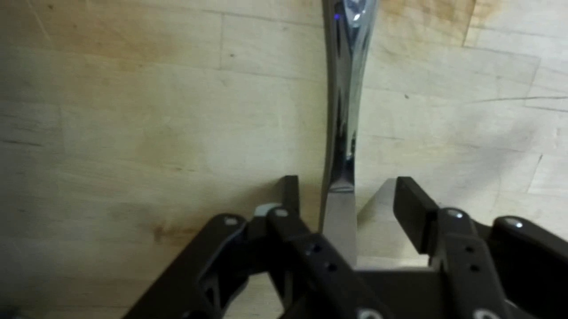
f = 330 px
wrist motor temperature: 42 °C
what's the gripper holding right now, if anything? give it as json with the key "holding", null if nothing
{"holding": null}

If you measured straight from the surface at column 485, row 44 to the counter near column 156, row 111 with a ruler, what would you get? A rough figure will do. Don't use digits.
one hundred fifty-six millimetres

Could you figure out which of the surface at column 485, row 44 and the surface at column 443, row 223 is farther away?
the surface at column 485, row 44

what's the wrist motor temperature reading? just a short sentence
the wrist motor temperature is 42 °C.

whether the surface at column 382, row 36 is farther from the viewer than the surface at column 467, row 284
yes

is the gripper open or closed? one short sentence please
the gripper is open.

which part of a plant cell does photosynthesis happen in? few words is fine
the chloroplasts

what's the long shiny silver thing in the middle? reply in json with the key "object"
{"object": "metal utensil, looks like a table knife"}

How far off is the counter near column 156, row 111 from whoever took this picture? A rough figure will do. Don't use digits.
one hundred fifty millimetres

